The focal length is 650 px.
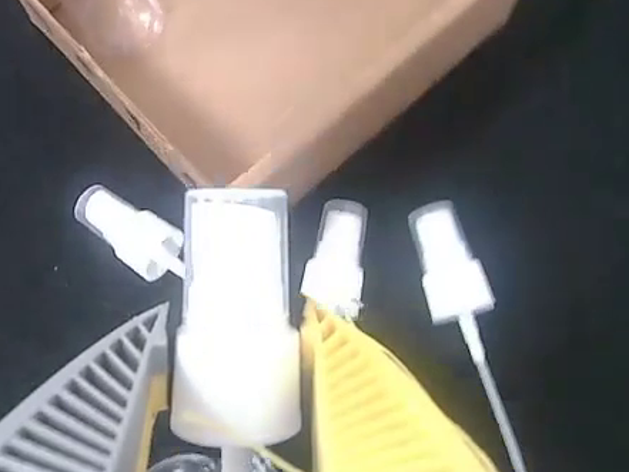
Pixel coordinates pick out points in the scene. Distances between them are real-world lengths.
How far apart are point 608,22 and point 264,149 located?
16.9cm

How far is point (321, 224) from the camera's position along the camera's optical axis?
0.909ft

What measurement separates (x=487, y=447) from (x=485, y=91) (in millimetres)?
153

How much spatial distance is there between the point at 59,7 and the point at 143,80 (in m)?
0.055

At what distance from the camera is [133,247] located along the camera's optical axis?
0.867 ft

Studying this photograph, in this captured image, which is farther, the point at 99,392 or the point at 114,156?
the point at 114,156

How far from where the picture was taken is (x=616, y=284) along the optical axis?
0.272 meters

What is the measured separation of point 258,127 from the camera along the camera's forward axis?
11.50 inches

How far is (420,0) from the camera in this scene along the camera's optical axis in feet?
1.029

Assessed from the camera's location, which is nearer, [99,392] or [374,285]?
[99,392]

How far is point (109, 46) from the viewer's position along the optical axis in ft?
0.998

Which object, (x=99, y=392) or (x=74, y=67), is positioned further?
(x=74, y=67)

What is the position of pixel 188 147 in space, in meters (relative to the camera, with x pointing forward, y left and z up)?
(0.289, 0.057, 0.040)

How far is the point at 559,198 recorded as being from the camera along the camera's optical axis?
284 millimetres

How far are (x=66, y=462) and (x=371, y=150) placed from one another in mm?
224

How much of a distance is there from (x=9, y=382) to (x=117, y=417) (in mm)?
188

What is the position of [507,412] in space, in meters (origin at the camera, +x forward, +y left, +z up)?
(0.254, -0.072, -0.067)

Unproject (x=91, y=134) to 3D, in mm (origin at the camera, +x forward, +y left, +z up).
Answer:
(294, 104, 47)

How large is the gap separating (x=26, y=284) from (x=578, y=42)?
0.887 feet

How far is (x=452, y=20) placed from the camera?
25.6 centimetres

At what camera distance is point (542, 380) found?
259mm
